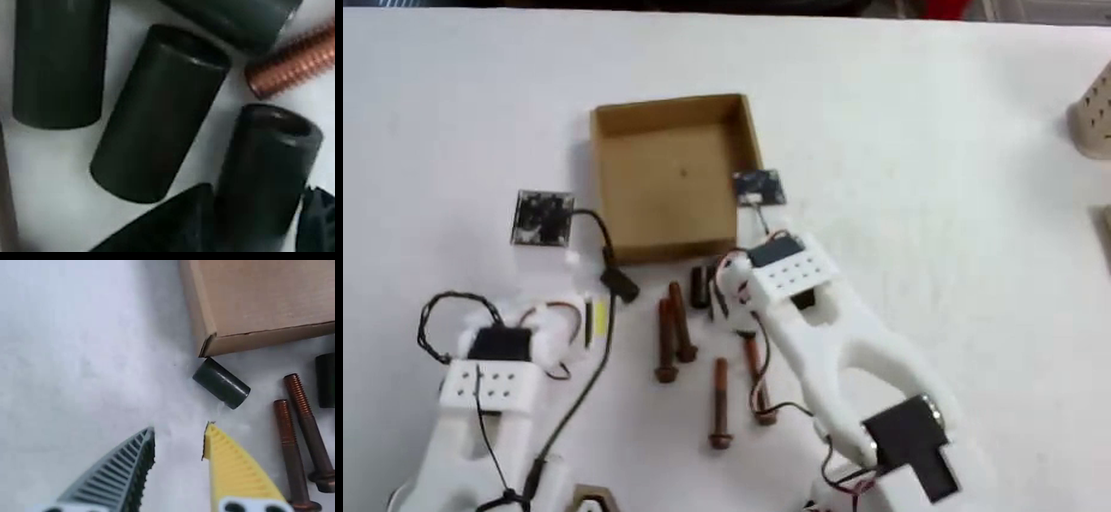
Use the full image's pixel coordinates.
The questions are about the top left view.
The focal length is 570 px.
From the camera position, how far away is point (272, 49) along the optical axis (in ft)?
0.392

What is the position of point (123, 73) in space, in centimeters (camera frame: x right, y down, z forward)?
(-1.0, -1.2, 12.9)

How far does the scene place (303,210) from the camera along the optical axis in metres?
0.117

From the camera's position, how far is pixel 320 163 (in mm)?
128

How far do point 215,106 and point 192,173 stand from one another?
0.017m

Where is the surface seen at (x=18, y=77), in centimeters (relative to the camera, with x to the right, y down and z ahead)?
(-2.9, -1.0, 11.9)

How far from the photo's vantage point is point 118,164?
11.8 cm

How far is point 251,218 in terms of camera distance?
11.7cm

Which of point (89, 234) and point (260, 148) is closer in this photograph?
point (260, 148)

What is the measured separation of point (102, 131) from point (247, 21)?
1.83 inches

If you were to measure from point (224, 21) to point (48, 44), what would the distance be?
34 millimetres

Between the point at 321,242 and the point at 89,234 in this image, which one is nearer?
the point at 321,242

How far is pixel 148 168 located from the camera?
11.7 cm

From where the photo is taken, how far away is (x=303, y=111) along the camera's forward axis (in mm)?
125

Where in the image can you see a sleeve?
[271,151]

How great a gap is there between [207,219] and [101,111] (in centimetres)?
3.4

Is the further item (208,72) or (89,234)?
(89,234)

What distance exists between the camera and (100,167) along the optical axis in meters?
0.121
